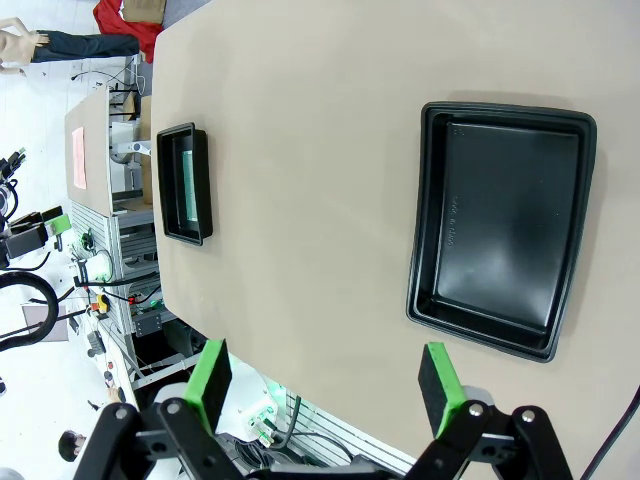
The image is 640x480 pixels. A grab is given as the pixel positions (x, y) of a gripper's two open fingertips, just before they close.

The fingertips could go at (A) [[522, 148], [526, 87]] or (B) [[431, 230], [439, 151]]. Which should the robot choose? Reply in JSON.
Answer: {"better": "A", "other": "too_narrow"}

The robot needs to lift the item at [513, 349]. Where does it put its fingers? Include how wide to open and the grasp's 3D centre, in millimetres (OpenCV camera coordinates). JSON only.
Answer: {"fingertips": [[543, 241], [600, 256]], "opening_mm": 51, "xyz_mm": [195, -1, 228]}

